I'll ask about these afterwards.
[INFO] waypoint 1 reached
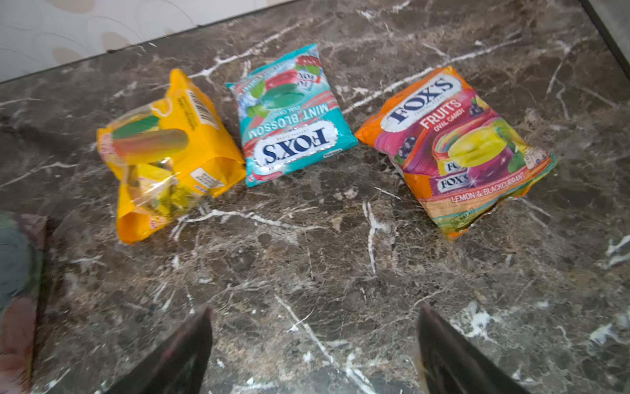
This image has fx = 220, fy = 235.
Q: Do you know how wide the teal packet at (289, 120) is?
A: 11.7 centimeters
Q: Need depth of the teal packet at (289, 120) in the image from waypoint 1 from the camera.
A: 25.2 centimeters
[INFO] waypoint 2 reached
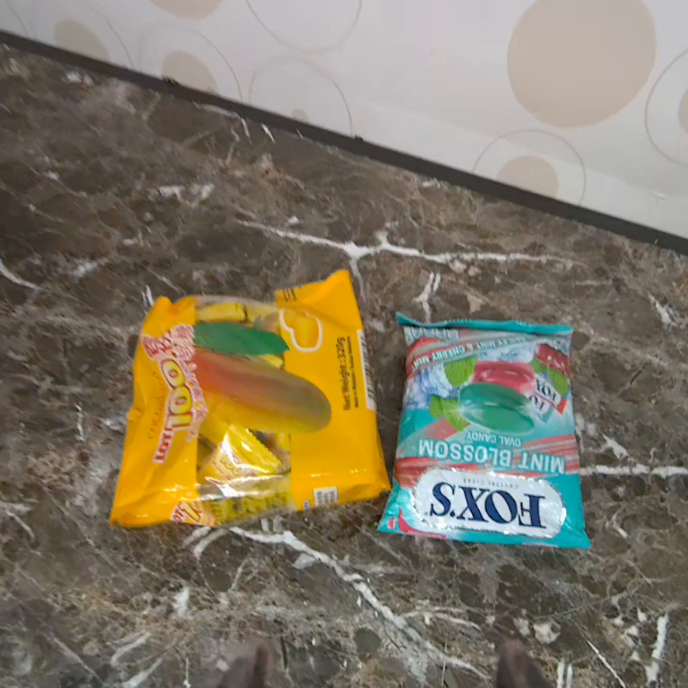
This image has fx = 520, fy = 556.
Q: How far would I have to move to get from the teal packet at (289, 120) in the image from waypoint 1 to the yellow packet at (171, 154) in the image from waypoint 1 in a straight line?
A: 12.9 centimeters
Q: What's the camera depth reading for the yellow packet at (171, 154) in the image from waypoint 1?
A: 22.7 centimeters
